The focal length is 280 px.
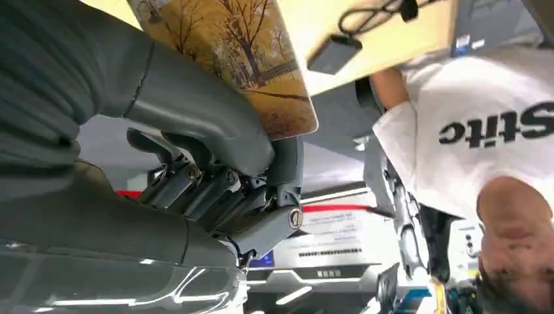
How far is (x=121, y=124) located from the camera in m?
2.210

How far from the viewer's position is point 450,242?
166.3cm
